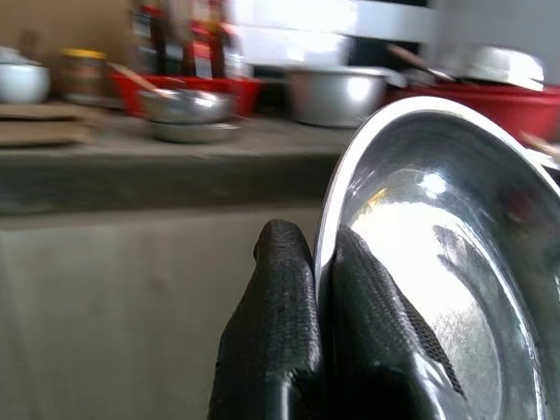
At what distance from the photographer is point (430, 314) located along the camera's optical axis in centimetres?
14.9

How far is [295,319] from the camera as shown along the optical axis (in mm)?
62

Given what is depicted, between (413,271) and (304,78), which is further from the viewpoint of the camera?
(304,78)

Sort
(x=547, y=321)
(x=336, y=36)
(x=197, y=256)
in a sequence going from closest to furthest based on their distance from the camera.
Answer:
1. (x=547, y=321)
2. (x=197, y=256)
3. (x=336, y=36)

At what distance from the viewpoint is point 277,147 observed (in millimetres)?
600

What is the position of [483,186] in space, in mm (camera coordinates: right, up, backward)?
(89, 10, -172)

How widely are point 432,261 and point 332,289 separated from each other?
0.10 m

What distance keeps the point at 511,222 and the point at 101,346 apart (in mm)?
586

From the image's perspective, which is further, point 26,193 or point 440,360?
point 26,193

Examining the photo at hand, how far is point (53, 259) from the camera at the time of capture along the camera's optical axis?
518 millimetres

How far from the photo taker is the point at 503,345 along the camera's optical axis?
167 millimetres

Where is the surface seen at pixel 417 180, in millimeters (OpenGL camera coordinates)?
(56, 12, -160)

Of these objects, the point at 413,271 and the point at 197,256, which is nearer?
the point at 413,271

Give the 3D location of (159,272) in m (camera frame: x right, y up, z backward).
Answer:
(-0.175, -0.090, -0.566)

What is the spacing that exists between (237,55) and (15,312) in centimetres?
62.3

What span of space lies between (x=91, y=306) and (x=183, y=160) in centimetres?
24.9

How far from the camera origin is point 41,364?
56.9 centimetres

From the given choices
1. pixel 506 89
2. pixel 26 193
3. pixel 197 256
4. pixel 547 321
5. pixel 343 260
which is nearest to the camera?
pixel 343 260

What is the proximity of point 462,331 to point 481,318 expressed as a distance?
0.051 feet

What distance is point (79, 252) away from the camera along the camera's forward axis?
1.718ft

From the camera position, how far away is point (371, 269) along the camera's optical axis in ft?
0.24

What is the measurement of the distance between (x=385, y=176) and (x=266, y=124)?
686 mm

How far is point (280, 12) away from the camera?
100.6cm
